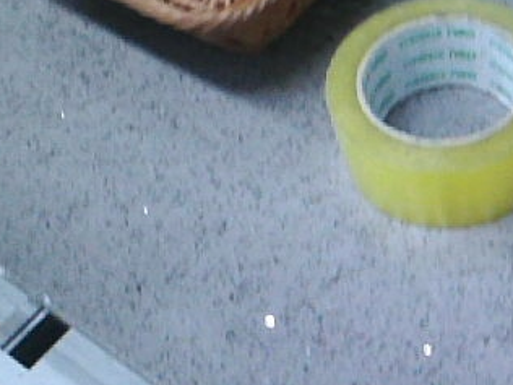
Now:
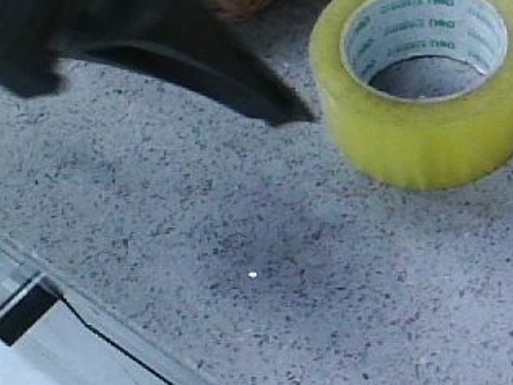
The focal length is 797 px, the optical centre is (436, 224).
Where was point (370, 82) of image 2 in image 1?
[389, 117]
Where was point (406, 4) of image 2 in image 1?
[425, 36]
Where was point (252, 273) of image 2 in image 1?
[269, 320]
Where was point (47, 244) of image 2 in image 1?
[60, 291]
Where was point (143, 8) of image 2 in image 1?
moved
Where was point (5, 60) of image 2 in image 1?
moved
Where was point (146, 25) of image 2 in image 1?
moved
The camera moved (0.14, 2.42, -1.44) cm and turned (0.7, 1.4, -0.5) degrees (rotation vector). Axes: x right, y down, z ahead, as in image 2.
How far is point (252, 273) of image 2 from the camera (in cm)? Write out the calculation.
Match in image 1: (269, 320)
Lens distortion: small
Corrected for the turn = (269, 320) rotated by (-0.7, -1.4, 0.5) degrees = (247, 329)
Shift in y = 329 − 273 = 56 px
Pixels from centre = 329 − 224 = 105 px
Depth = (focal length × move down − pixels from centre × move ahead) / shift = (797 × 2.42 − 105 × (-1.44)) / 56 = (1928.74 − (-151.2)) / 56 = 2079.94 / 56 = 37.1 cm
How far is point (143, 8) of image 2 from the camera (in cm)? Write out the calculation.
Match in image 1: it moved, so can't triangulate
Estimated depth ≈ 24.6 cm
